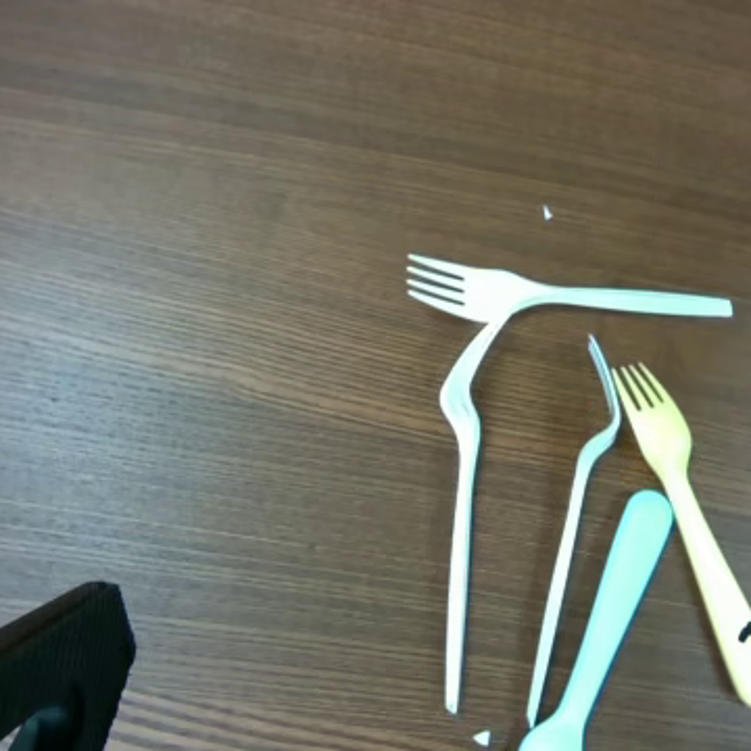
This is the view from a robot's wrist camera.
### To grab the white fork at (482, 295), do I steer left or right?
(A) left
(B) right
B

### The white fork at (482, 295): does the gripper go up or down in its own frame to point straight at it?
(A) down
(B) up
A

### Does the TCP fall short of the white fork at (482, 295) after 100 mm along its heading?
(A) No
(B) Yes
B

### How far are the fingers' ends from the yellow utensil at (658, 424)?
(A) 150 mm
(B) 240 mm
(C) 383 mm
B

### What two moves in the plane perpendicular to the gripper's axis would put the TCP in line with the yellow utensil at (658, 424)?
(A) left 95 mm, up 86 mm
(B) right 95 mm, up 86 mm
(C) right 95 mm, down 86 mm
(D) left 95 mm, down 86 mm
C

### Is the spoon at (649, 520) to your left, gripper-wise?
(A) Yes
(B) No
B

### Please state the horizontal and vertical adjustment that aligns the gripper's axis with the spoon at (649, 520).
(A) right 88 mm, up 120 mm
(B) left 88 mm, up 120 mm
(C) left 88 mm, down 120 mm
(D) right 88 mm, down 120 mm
D

